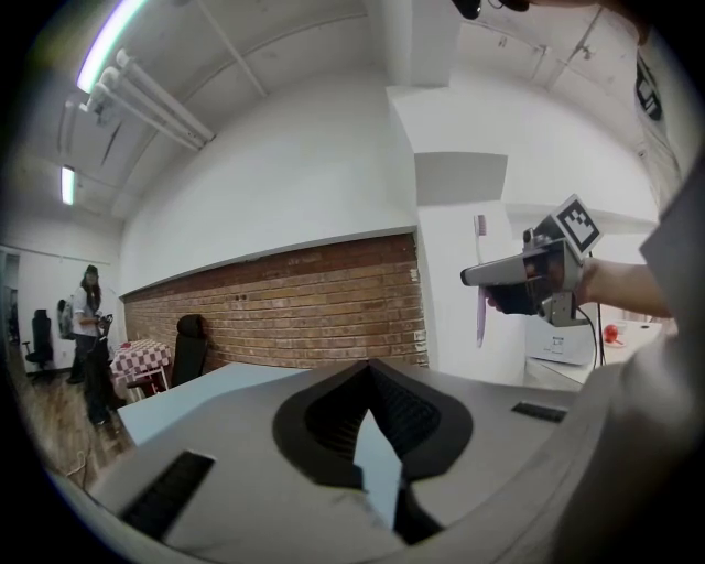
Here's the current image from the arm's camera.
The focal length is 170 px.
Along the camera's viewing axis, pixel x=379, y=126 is 73.2 centimetres out.
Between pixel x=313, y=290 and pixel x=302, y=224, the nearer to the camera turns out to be pixel x=302, y=224.
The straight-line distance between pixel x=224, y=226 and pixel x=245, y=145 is 64.6 centimetres.
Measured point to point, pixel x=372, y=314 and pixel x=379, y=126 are 104.2 centimetres apart.
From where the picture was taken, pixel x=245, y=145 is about 87.1 centimetres away.
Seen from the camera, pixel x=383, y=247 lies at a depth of 82.4 centimetres.
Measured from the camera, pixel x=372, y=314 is 81.1 centimetres away.
